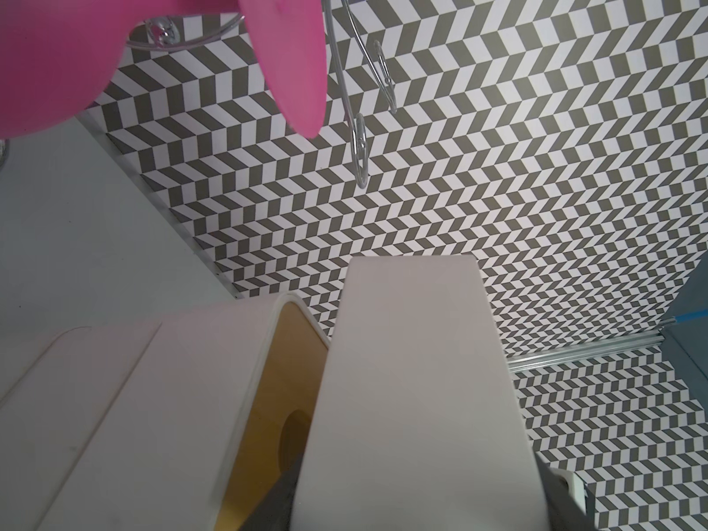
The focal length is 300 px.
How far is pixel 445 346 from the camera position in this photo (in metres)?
0.099

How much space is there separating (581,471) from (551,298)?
0.400 metres

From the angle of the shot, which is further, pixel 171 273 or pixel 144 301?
pixel 171 273

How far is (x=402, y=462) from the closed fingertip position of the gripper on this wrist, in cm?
1.8

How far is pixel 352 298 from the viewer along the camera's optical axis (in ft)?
0.396

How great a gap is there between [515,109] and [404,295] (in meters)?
0.392

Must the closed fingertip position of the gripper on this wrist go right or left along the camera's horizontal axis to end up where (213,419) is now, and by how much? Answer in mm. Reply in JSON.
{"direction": "left", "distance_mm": 65}

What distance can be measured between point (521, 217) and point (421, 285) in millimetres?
464

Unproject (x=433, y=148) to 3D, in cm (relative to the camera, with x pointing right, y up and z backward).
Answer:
(11.7, 15.6, -41.9)

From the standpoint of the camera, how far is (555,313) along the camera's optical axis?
2.174 feet

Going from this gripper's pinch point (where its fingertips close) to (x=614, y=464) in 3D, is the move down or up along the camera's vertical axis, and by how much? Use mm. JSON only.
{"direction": "down", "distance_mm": 383}

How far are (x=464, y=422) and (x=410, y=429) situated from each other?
0.015 metres

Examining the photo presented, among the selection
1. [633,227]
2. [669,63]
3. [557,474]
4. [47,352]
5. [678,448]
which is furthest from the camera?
[678,448]

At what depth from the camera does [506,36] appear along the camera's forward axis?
0.337 meters

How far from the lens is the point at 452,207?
18.89 inches

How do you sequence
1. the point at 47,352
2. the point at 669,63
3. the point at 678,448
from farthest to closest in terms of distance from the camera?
the point at 678,448 → the point at 669,63 → the point at 47,352

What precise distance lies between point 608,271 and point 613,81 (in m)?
0.383

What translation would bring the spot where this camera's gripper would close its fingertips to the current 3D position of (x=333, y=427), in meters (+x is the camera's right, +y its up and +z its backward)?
(-0.019, 0.012, 0.008)

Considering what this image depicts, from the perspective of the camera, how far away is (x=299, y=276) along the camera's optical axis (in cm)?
57.5

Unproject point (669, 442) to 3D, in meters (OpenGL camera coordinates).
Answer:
(0.751, -0.394, -0.588)

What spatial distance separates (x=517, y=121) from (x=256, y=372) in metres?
0.441

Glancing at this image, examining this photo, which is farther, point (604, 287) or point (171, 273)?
point (604, 287)

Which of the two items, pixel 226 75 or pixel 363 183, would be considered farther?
pixel 363 183

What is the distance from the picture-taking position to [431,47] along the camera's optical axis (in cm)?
34.8

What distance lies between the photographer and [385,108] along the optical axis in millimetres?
389

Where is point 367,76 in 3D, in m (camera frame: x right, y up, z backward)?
(0.019, 0.211, -0.368)

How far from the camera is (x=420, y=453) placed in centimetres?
7.5
